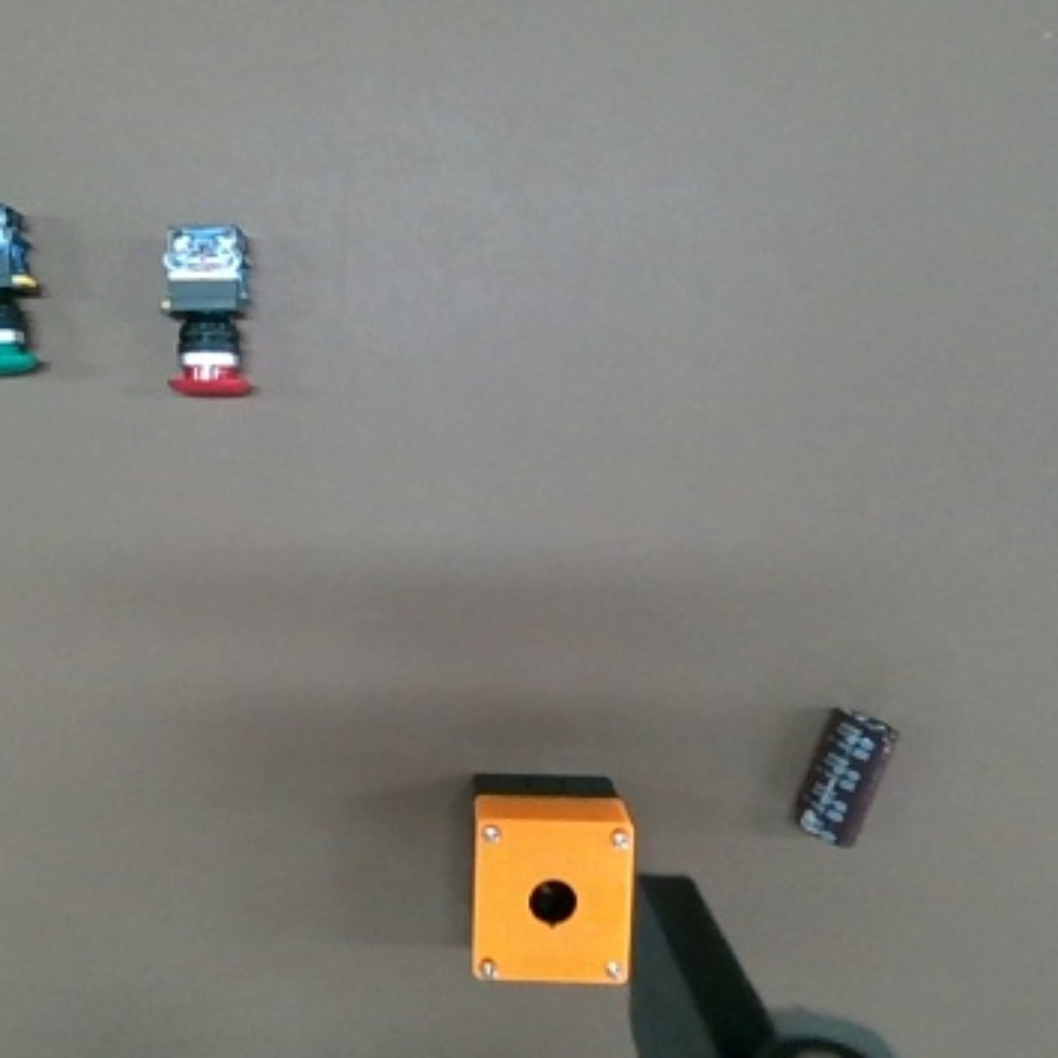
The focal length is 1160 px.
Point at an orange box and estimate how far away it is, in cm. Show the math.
Pixel: (557, 844)
Opposite edges: (550, 980), (556, 777)
Size in pixels = √((556 - 550)² + (980 - 777)²) = 203 px
Physical size ≈ 9.5 cm
Depth = focal length · physical size / size in pixels = 1160 · 9.5 / 203 = 54.3 cm
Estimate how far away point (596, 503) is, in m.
0.576
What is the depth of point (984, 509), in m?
0.568
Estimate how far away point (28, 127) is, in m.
0.568
